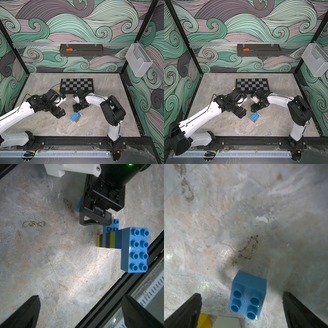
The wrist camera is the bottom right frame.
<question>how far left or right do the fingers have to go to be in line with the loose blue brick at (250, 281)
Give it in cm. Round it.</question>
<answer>The left/right displacement of the loose blue brick at (250, 281) relative to the tool tip is 1 cm right.</answer>
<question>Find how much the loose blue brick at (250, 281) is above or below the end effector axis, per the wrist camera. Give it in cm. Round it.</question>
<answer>In the eye-in-hand camera, the up/down gap between the gripper's aim and the loose blue brick at (250, 281) is 2 cm up.</answer>
